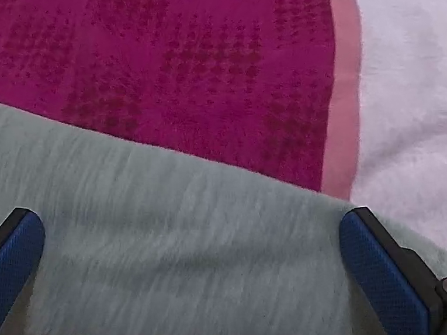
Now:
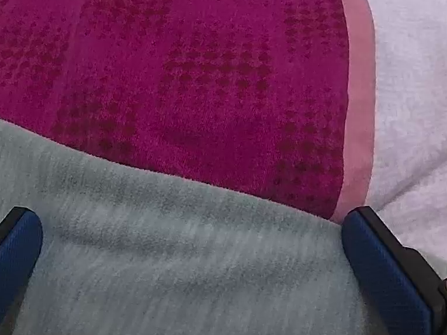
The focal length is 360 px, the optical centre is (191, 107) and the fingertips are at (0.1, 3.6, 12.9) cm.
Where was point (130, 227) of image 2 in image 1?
[132, 204]
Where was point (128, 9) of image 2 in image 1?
[130, 2]
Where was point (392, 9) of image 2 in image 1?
out of view
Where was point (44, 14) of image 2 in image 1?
[52, 8]
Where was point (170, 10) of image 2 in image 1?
[169, 3]
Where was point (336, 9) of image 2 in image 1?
out of view
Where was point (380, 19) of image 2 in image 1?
[366, 7]
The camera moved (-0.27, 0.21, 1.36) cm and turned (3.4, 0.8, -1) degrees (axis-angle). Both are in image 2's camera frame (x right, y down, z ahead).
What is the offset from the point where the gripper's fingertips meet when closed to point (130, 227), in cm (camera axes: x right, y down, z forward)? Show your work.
Match in image 1: (132, 204)
Lens distortion: small
Corrected for the turn = (132, 204) rotated by (-3.4, -0.8, 1) degrees = (124, 226)
Shift in x = 124 − 130 = -6 px, too small to triangulate
Depth by eye ≈ 8.9 cm
Right of the camera = (x − centre x) × depth ÷ focal length = (130 − 191) × 8.9 ÷ 360 = -1.5 cm
Down from the camera = (y − centre y) × depth ÷ focal length = (227 − 107) × 8.9 ÷ 360 = 3.0 cm
From the fingertips = (right, down, depth) − fingertips = (-1.5, 3.0, 8.9) − (0.1, 3.6, 12.9) = (-1.6, -0.6, -4.0) cm
Between the fingers? maybe
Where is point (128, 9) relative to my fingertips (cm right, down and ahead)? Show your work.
Match in image 1: (130, 2)
Lens distortion: too large to triangulate
Depth by eye ≈ 13.9 cm
Right of the camera = (x − centre x) × depth ÷ focal length = (128 − 191) × 13.9 ÷ 360 = -2.4 cm
Down from the camera = (y − centre y) × depth ÷ focal length = (9 − 107) × 13.9 ÷ 360 = -3.8 cm
From the fingertips = (right, down, depth) − fingertips = (-2.4, -3.8, 13.9) − (0.1, 3.6, 12.9) = (-2.5, -7.4, 1.0) cm
Between the fingers? no
